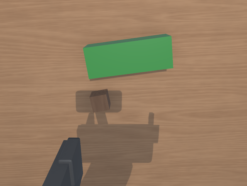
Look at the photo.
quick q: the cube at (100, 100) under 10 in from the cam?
No
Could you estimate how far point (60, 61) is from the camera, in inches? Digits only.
16.4
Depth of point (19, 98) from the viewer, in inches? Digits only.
17.4
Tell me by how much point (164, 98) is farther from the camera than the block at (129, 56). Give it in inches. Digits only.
3.2
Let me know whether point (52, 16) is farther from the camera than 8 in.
Yes
